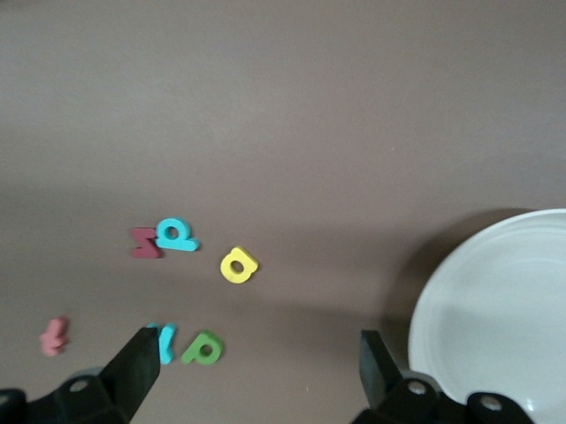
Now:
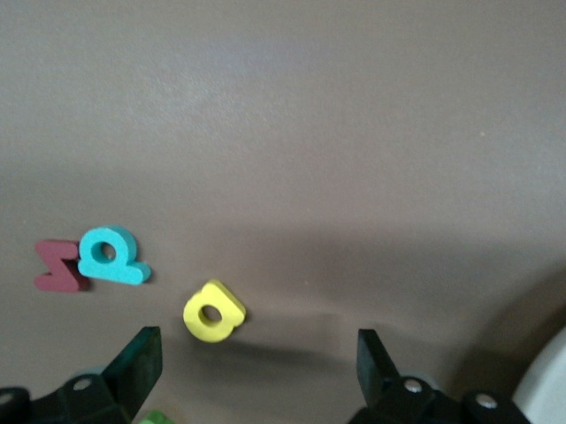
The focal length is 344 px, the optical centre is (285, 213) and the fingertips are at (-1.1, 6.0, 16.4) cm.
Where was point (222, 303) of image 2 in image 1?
[243, 259]
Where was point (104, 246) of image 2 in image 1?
[171, 229]
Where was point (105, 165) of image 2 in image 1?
[169, 181]
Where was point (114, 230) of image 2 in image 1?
[177, 219]
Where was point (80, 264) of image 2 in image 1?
[157, 241]
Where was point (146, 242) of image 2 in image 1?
[196, 225]
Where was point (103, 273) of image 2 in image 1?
[171, 245]
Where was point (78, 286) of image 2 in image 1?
[156, 254]
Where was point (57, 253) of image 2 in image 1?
[143, 235]
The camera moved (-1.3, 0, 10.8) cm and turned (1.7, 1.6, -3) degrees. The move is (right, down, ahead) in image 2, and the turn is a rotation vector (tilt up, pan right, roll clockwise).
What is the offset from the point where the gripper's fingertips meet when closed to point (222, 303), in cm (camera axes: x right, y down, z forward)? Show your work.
In image 1: (243, 259)
Lens distortion: small
With the camera's turn undone = (243, 259) rotated by (-1.7, -1.6, 3) degrees = (230, 267)
Parallax in y = 267 - 303 = -36 px
Pixels from centre = 267 - 213 = 54 px
Depth = (focal length · move down - pixels from centre · move ahead) / parallax = (344 · 0 - 54 · 10.8) / (-36) = (0 - 583.2) / (-36) = -583.2 / (-36) = 16.2 cm
Right of the camera = (x - centre x) · depth / focal length = (222 - 285) · 16.2 / 344 = -3.0 cm
Down from the camera = (y - centre y) · depth / focal length = (303 - 213) · 16.2 / 344 = 4.2 cm
Offset = (right, down, depth) - fingertips = (-3.0, 4.2, 16.2) - (-1.1, 6.0, 16.4) = (-1.9, -1.8, -0.2) cm
Between the fingers? maybe
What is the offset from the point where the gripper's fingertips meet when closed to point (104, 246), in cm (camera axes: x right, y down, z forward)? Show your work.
In image 1: (171, 229)
Lens distortion: small
With the camera's turn undone = (171, 229) rotated by (-1.7, -1.6, 3) degrees = (159, 233)
Parallax in x = 159 - 104 = 55 px
Pixels from centre = 159 - 285 = -126 px
Depth = (focal length · move right - pixels from centre · move ahead) / parallax = (344 · (-1.3) - (-126) · 10.8) / 55 = (-447.2 - (-1360.8)) / 55 = 913.6 / 55 = 16.6 cm
Right of the camera = (x - centre x) · depth / focal length = (104 - 285) · 16.6 / 344 = -8.7 cm
Down from the camera = (y - centre y) · depth / focal length = (246 - 213) · 16.6 / 344 = 1.6 cm
Offset = (right, down, depth) - fingertips = (-8.7, 1.6, 16.6) - (-1.1, 6.0, 16.4) = (-7.6, -4.4, 0.2) cm
Between the fingers? no
